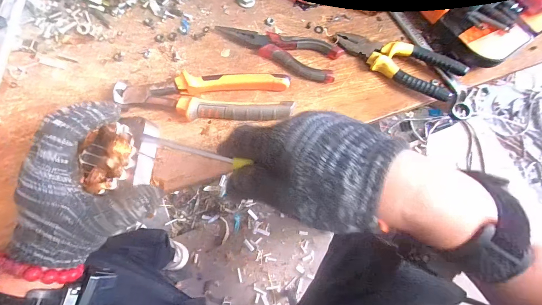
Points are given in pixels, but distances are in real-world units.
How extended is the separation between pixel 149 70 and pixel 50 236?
20.6 centimetres

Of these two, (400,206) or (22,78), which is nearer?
(400,206)

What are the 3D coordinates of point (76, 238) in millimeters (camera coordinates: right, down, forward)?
(-164, 72, 240)

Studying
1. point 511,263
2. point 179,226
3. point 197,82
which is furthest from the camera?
point 179,226

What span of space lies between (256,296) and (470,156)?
36.51 inches

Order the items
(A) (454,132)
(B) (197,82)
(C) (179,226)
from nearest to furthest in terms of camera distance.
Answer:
(B) (197,82) < (C) (179,226) < (A) (454,132)

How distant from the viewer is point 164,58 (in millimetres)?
351

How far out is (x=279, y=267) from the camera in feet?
3.071

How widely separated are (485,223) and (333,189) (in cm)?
8.2

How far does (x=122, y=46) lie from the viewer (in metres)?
0.354

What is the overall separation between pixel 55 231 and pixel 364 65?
364mm

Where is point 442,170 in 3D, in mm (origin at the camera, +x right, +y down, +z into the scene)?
(107, 11, 177)

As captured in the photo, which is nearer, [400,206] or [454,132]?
[400,206]

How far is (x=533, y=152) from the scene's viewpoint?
1.137m

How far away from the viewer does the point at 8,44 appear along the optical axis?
0.330 meters

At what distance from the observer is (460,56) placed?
36.4cm

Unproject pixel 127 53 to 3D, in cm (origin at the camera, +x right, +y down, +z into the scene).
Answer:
(-17.6, -12.1, 35.0)

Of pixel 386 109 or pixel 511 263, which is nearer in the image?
pixel 511 263

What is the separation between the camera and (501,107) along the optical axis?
1166 mm

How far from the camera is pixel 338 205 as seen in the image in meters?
0.166

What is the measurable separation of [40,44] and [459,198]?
45.7 centimetres

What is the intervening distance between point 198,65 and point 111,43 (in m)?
0.111

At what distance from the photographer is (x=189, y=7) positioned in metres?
0.373
